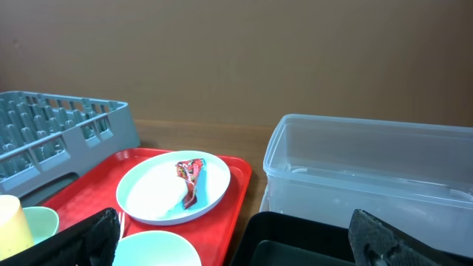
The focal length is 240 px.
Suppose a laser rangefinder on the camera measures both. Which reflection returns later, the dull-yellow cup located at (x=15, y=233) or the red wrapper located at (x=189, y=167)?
The red wrapper
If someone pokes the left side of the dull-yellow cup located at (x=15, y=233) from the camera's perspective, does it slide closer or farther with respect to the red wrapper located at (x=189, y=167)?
Closer
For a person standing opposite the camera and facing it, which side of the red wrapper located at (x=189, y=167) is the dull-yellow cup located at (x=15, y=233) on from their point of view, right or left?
Right
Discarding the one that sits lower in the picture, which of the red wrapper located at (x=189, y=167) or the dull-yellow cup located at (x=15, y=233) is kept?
The red wrapper
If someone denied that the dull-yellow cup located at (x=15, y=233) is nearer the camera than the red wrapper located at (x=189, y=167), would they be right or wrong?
Wrong
